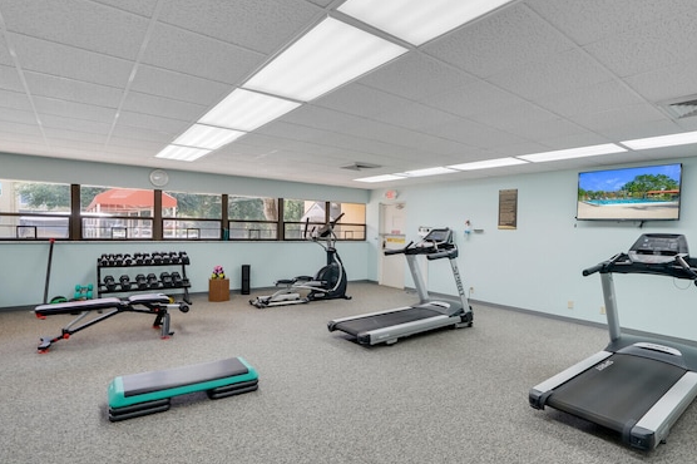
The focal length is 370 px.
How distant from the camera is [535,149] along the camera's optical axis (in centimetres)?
450

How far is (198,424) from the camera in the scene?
108 inches

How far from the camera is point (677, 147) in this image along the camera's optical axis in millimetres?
4073

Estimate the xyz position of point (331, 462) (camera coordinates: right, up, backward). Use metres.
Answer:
(-0.10, -1.40, -2.26)

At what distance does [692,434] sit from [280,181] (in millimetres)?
7534

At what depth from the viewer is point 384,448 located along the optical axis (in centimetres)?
239

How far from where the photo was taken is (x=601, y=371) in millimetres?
3214

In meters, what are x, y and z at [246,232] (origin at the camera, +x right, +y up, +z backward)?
(-2.18, -0.02, -8.20)

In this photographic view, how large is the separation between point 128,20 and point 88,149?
4362mm

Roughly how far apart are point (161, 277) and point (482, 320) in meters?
5.52

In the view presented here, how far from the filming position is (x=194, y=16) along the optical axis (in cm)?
193

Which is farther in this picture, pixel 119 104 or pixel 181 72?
pixel 119 104

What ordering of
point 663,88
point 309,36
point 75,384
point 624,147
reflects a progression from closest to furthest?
point 309,36 → point 663,88 → point 75,384 → point 624,147

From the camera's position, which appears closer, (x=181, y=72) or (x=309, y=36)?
(x=309, y=36)

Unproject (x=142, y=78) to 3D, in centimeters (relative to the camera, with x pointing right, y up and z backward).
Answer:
(-145, 109, -276)

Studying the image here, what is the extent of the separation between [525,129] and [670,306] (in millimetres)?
3295

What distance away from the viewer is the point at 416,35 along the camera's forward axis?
6.64ft

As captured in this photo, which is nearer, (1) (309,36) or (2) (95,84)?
(1) (309,36)

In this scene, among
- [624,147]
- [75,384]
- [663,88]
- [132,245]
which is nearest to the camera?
[663,88]

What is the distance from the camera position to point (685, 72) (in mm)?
2244

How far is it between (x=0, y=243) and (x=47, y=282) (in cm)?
93

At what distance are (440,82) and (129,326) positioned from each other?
5.17m

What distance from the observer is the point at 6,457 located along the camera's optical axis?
2.33 m
